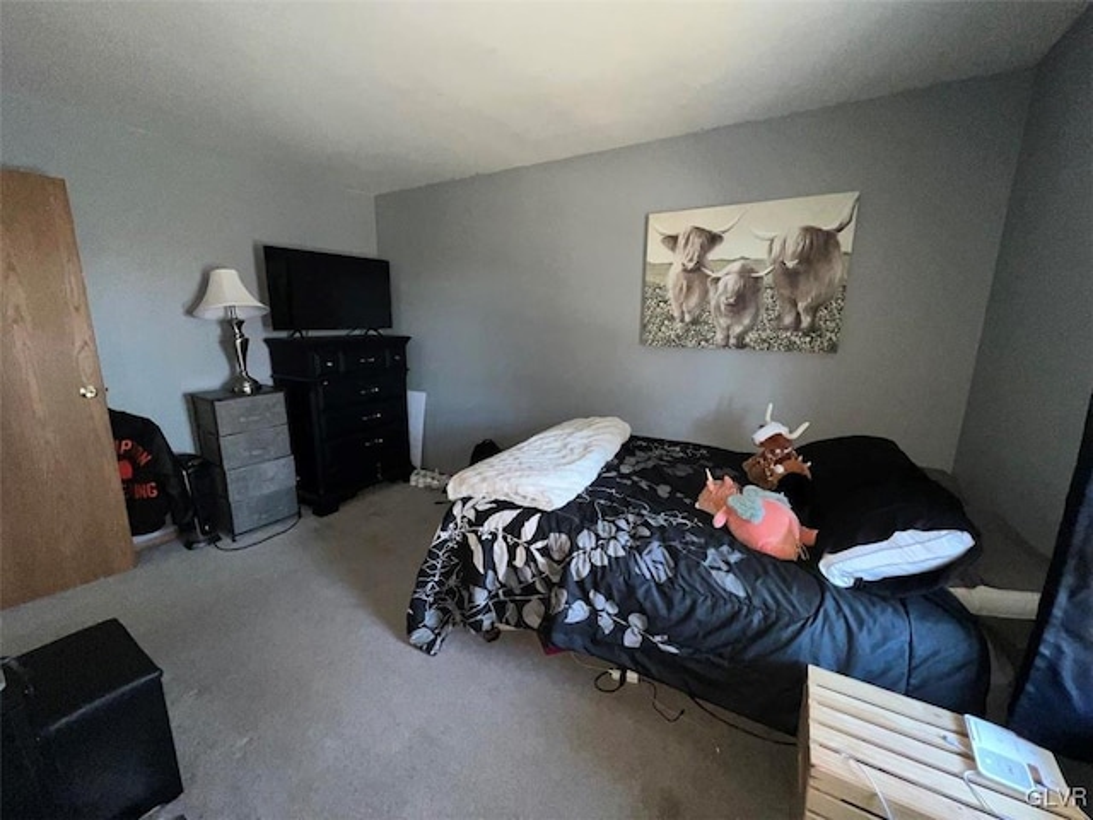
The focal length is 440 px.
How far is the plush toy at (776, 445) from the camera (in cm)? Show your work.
Edges: (805, 421), (771, 487)
Actual size ≈ 31.5 cm
Apparent size = √((805 − 771)² + (487 − 421)²) = 74 px
Distance = focal length × actual size ÷ apparent size = 440 × 31.5 ÷ 74 = 187.3 cm
